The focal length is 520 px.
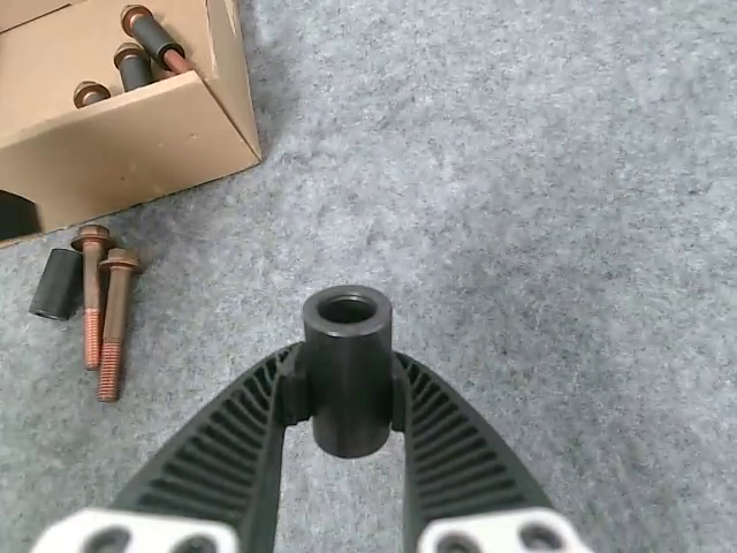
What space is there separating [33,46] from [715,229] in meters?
0.427

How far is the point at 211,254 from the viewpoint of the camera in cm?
26.8

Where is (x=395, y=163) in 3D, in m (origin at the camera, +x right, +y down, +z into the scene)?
(0.008, -0.059, 0.268)

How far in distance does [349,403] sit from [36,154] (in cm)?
21.1

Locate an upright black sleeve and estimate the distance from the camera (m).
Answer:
(348, 393), 0.112 m

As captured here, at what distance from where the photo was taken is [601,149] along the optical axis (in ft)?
0.823

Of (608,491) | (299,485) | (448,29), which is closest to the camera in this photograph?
(608,491)

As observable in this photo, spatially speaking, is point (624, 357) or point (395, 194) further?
point (395, 194)

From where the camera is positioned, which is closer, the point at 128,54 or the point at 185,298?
the point at 185,298

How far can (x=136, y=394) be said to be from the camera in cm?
24.7

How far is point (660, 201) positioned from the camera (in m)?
0.236

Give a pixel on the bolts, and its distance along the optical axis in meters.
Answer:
(116, 313), 0.254 meters

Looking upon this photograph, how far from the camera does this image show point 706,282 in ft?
0.721

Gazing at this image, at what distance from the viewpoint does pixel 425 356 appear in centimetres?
22.9

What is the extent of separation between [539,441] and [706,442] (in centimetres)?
6.1

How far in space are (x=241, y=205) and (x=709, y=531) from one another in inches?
9.81

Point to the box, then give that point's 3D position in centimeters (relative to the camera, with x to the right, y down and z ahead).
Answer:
(128, 131), at (-11.4, -6.6, 23.7)

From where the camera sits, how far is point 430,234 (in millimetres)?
250

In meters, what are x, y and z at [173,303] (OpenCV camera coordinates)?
(-0.103, 0.013, 0.262)

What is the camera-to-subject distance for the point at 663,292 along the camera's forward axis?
8.72 inches
